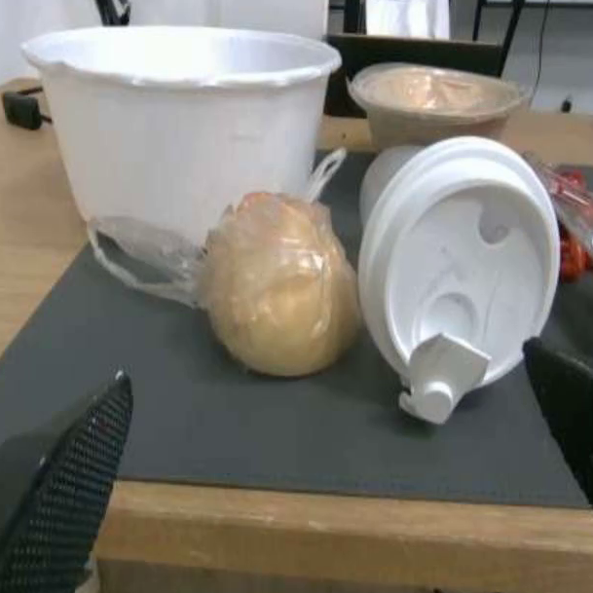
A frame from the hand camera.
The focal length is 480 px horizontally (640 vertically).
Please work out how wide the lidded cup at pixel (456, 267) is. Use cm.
8.6
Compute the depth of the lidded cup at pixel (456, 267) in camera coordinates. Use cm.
20.1
